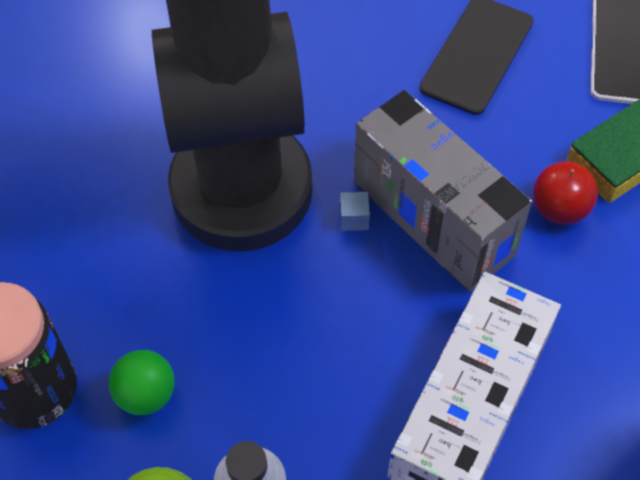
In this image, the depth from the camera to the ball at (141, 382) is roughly 92.4 centimeters.
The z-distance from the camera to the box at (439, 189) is 96.9 centimeters.
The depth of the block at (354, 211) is 104.3 centimeters.
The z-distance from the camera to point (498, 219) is 95.3 centimeters.
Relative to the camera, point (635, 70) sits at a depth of 115.4 centimeters.
